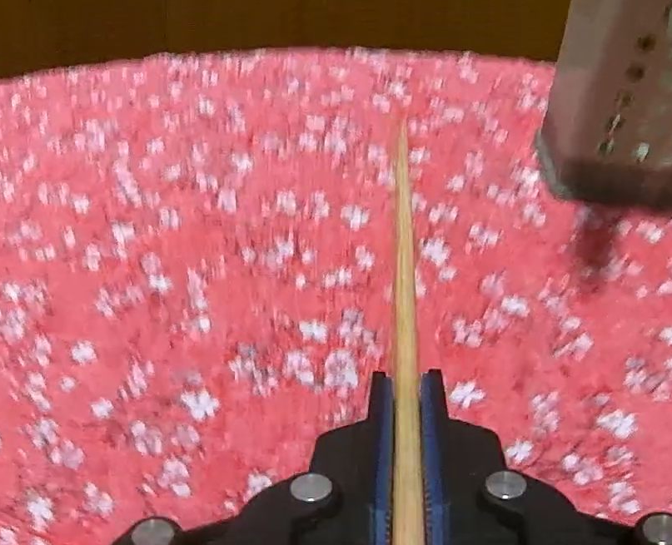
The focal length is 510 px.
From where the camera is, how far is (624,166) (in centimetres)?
21.7

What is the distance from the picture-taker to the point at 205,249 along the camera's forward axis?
22.1 centimetres

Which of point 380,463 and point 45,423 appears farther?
point 45,423

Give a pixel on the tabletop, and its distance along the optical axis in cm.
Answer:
(34,303), 20.4 cm

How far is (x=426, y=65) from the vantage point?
1.062 feet

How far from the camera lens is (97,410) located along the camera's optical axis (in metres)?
0.171

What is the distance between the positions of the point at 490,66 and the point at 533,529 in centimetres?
32.5

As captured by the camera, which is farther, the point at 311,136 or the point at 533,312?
the point at 311,136

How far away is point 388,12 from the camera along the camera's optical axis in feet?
4.069

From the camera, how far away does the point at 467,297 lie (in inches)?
7.81

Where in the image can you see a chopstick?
(405, 261)

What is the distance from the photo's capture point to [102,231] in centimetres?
23.2

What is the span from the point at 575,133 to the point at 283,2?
1.235m

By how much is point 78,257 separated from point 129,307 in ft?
0.153

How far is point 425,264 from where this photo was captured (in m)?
0.211

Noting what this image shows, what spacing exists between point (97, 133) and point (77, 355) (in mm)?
163

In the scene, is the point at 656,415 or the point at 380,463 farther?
the point at 656,415

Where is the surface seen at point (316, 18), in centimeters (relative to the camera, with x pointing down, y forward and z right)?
(-68.1, 126.4, -7.0)

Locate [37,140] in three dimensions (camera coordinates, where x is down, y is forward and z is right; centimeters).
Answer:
(-8.5, 29.1, -20.1)
